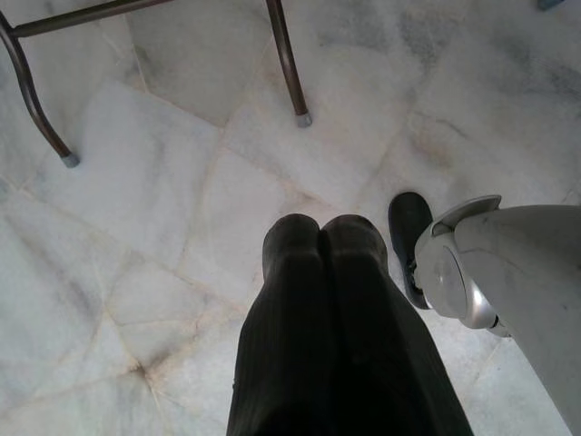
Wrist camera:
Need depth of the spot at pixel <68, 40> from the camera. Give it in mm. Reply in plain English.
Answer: Around 712mm.
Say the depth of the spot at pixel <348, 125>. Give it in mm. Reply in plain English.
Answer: The camera is 630mm from the spot at pixel <348, 125>.
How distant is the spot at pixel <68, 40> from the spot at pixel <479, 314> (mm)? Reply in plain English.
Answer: My estimate is 819mm.
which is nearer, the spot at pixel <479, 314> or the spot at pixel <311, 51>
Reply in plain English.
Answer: The spot at pixel <479, 314> is closer.
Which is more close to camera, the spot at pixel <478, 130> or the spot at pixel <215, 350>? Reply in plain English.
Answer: That would be the spot at pixel <478, 130>.
